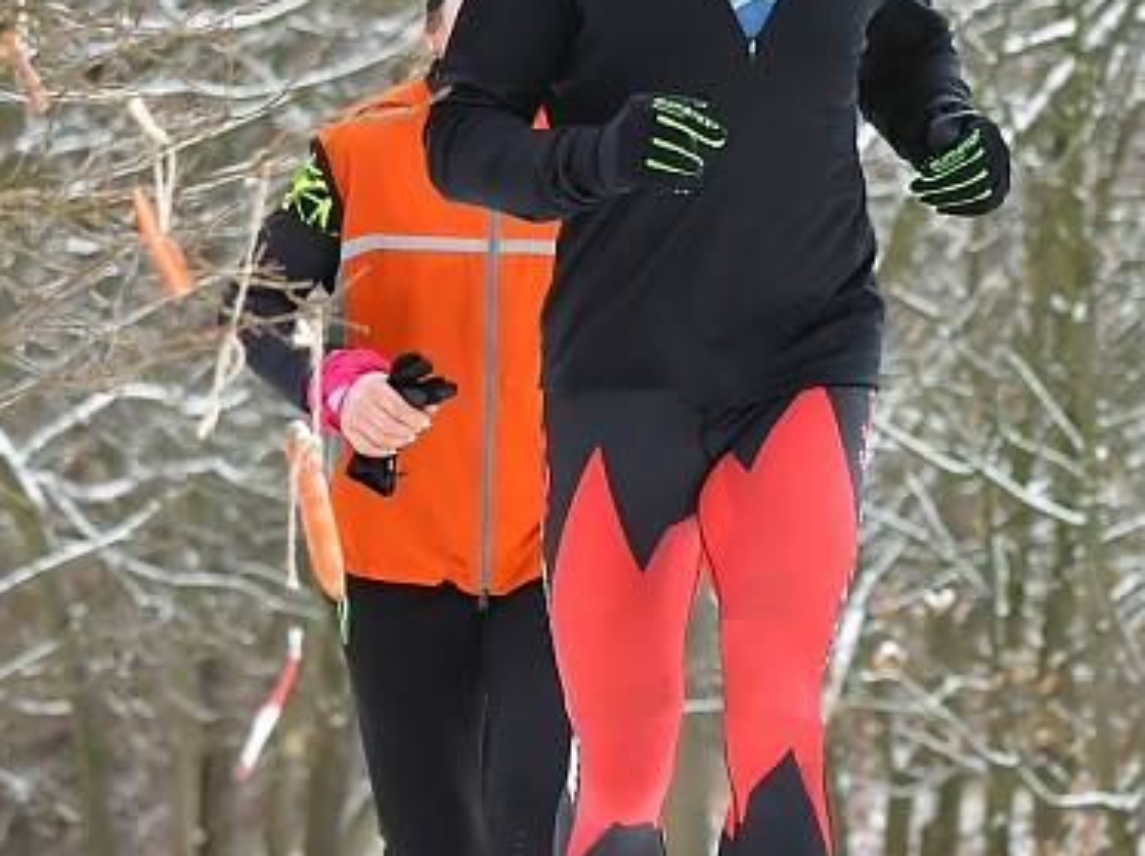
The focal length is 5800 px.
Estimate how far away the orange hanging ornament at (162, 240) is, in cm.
728.3
